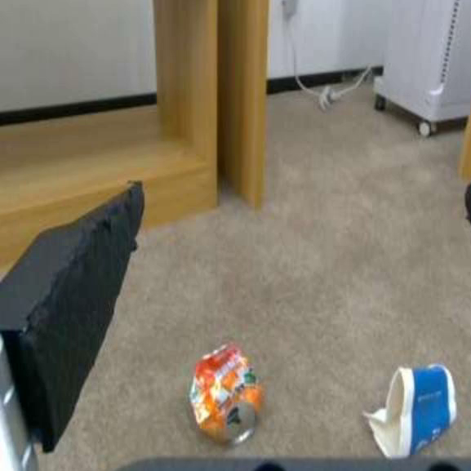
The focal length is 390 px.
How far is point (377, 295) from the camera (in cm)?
76.4
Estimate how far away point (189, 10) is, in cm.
88.3
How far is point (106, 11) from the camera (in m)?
1.30
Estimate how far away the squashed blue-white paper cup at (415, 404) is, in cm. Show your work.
Real size ≈ 13.0 cm
Edge pixels: (373, 438), (451, 377)
Size in the image = √((451 - 373)² + (438 - 377)²) = 99 px
Depth = focal length × real size / size in the image = 390 × 13.0 / 99 = 51.2 cm
